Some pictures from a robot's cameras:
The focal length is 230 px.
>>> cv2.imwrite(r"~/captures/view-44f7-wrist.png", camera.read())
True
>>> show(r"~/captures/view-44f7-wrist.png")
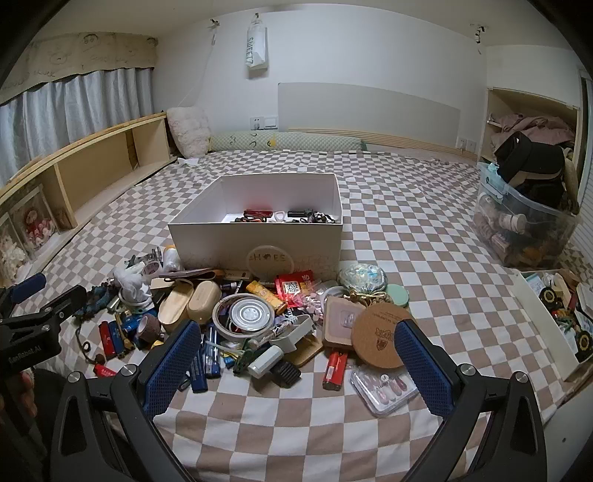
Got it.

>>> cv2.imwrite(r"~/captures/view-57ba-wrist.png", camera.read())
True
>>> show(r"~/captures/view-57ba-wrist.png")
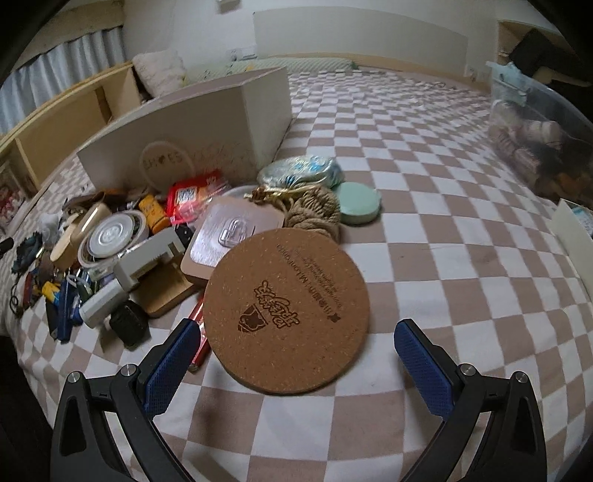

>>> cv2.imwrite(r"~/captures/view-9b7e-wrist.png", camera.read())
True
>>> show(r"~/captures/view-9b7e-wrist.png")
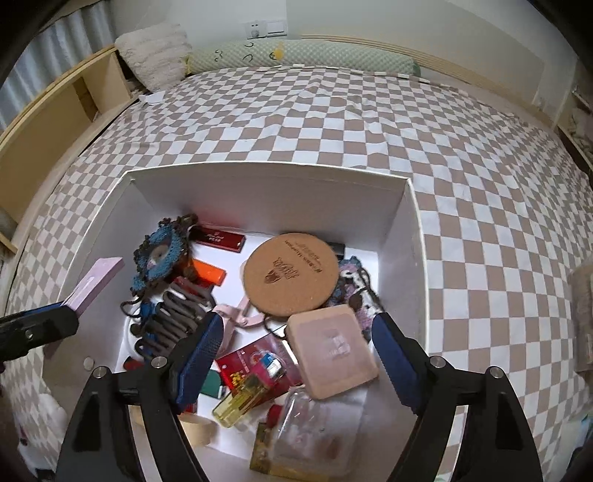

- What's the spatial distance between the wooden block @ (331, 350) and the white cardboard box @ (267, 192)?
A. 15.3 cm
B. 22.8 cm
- A
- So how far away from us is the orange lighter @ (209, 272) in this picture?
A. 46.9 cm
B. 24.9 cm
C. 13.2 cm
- B
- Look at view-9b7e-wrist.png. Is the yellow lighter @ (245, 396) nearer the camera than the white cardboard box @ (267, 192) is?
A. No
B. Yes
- B
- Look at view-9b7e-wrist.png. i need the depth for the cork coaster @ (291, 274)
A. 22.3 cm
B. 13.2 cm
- A
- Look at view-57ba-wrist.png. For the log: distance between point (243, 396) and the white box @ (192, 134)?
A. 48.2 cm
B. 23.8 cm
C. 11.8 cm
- B
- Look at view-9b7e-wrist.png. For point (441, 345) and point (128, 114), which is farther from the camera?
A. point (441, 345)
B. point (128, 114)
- B
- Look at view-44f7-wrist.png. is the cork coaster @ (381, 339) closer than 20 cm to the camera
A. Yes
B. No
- B
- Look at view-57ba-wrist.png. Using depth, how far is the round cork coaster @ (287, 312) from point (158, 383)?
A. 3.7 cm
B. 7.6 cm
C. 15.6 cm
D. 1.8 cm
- B
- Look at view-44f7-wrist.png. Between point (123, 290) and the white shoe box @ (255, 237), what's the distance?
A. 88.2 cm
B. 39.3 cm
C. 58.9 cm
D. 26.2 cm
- D
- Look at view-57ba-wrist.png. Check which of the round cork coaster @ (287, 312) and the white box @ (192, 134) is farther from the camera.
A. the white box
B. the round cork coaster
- A
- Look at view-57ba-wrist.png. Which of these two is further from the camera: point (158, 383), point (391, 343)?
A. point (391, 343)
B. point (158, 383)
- A
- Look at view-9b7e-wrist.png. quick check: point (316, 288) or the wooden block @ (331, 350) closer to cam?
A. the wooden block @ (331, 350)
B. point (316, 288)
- A
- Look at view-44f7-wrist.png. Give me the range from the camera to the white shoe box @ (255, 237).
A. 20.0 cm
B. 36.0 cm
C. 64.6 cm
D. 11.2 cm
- B
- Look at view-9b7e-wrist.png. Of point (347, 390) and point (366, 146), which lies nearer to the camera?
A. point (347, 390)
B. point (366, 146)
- A
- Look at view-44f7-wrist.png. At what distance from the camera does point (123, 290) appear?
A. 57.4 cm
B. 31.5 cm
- B
